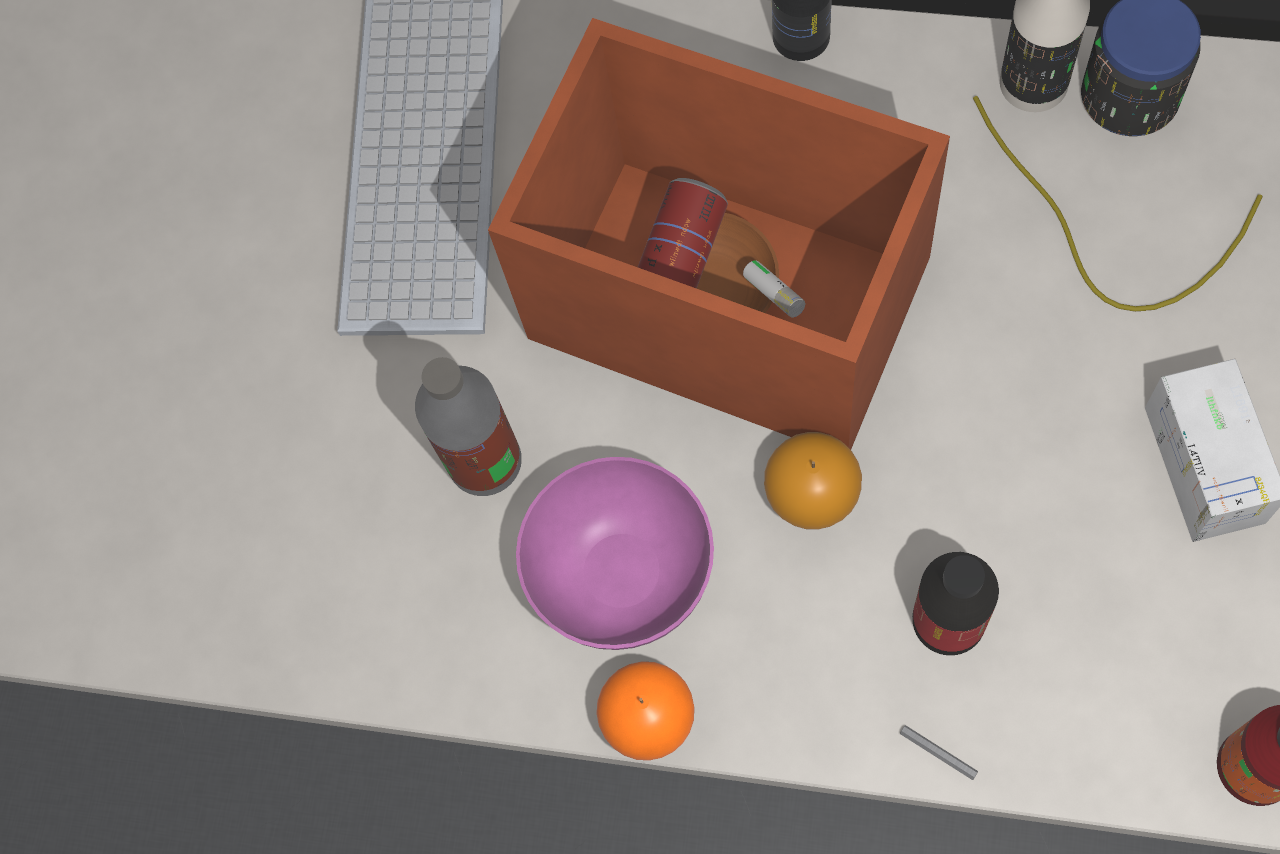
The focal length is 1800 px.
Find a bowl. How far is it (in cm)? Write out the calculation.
Position in the image: (615, 553)
Endpoints: (545, 622), (684, 484)
Size in the image = √((684 - 545)² + (622 - 484)²) = 196 px
Physical size ≈ 15.9 cm
Depth = focal length × physical size / size in the image = 1800 × 15.9 / 196 = 146.0 cm
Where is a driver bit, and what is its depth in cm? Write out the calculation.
Position in the image: (939, 752)
Endpoints: (902, 729), (975, 775)
Size in the image = √((975 - 902)² + (775 - 729)²) = 86 px
Physical size ≈ 6.7 cm
Depth = focal length × physical size / size in the image = 1800 × 6.7 / 86 = 140.2 cm
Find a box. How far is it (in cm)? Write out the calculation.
Position in the image: (1214, 450)
Endpoints: (1187, 371), (1243, 528)
Size in the image = √((1243 - 1187)² + (528 - 371)²) = 167 px
Physical size ≈ 13.4 cm
Depth = focal length × physical size / size in the image = 1800 × 13.4 / 167 = 144.4 cm
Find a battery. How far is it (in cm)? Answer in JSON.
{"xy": [774, 289], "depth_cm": 152.3}
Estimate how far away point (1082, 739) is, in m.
1.432
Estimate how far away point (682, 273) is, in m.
1.500
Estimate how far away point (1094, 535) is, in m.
1.486
